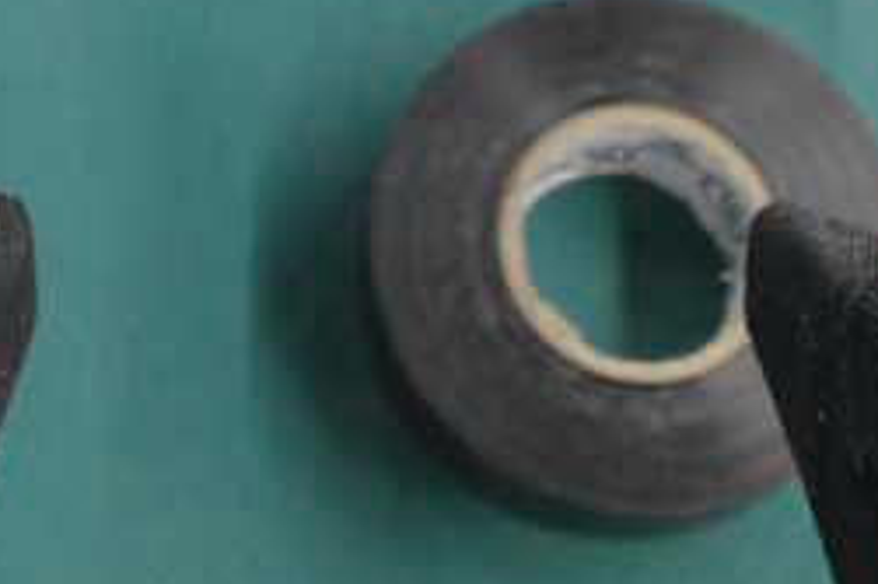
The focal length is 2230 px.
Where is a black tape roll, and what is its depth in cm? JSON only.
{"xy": [676, 96], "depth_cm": 28.8}
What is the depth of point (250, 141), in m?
0.300
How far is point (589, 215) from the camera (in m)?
0.302
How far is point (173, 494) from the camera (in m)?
0.283
